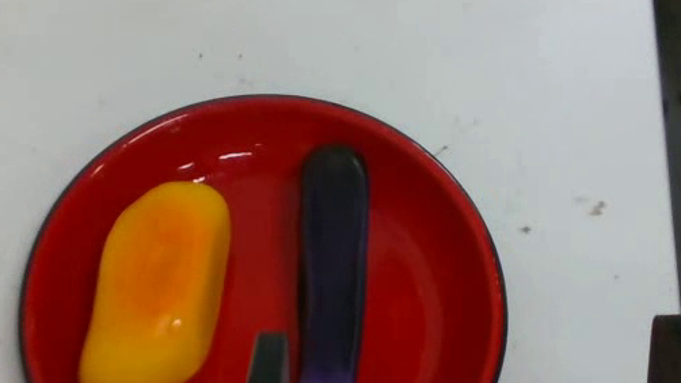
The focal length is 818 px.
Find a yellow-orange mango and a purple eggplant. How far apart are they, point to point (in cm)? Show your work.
Yellow-orange mango: pixel (158, 295), depth ≈ 39.3 cm
Purple eggplant: pixel (330, 295), depth ≈ 41.6 cm
Gap across the image ≈ 8.2 cm
Depth gap = 41.6 − 39.3 = 2.3 cm
Total distance = √(gap across the image² + depth gap²) = √(8.2² + 2.3²) = 8.5 cm
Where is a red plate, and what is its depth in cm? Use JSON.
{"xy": [441, 267], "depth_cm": 45.8}
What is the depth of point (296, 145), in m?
0.486
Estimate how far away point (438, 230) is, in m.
0.462
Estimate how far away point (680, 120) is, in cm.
125.3
